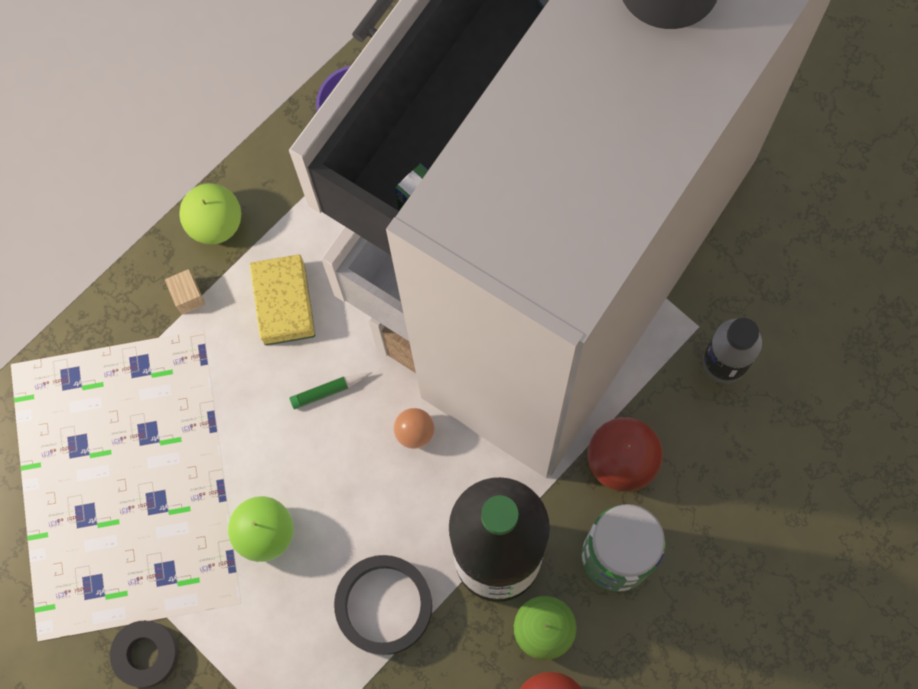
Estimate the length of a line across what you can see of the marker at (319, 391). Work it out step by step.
Actual size ≈ 9.2 cm
Opposite edges: (291, 403), (372, 372)
Size in the image = sqrt((372 - 291)^2 + (403 - 372)^2) = 87 px
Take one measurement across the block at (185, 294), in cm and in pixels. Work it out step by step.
Actual size ≈ 4.2 cm
Opposite edges: (177, 274), (192, 309)
Size in the image = sqrt((192 - 177)^2 + (309 - 274)^2) = 38 px
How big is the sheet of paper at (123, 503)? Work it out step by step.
Actual size ≈ 29.4 cm
Opposite edges: (102, 348), (139, 620)
Size in the image = sqrt((139 - 102)^2 + (620 - 348)^2) = 275 px
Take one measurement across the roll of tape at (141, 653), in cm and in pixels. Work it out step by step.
Actual size ≈ 6.9 cm
Opposite edges: (109, 653), (178, 653)
Size in the image = 178 - 109 = 69 px
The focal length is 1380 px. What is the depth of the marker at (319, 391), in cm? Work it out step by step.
Depth = focal length * actual size / size in the image = 1380 * 9.2 / 87 = 145.9 cm
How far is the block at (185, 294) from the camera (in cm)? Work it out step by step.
Depth = focal length * actual size / size in the image = 1380 * 4.2 / 38 = 152.5 cm
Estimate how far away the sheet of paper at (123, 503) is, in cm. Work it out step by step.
Depth = focal length * actual size / size in the image = 1380 * 29.4 / 275 = 147.5 cm
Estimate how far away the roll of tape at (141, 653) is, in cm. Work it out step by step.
Depth = focal length * actual size / size in the image = 1380 * 6.9 / 69 = 138.0 cm
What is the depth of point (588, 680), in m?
1.392
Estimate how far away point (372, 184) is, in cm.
111.6
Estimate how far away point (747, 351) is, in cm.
138.0
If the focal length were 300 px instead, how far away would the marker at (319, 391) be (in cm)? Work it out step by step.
Depth = focal length * actual size / size in the image = 300 * 9.2 / 87 = 31.7 cm
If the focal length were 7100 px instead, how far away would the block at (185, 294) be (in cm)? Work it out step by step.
Depth = focal length * actual size / size in the image = 7100 * 4.2 / 38 = 784.7 cm
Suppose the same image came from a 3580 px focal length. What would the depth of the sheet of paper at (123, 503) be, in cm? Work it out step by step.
Depth = focal length * actual size / size in the image = 3580 * 29.4 / 275 = 382.7 cm
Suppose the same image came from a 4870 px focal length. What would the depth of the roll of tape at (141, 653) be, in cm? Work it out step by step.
Depth = focal length * actual size / size in the image = 4870 * 6.9 / 69 = 487.0 cm
